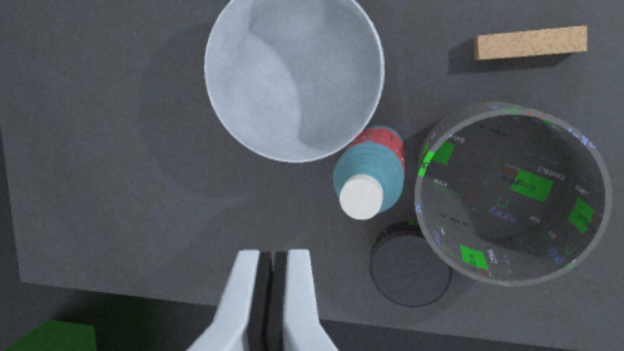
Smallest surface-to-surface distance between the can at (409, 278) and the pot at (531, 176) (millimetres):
9
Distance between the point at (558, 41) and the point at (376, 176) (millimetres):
217
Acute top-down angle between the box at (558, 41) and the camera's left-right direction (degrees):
5
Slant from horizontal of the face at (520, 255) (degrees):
88
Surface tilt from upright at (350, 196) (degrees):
90
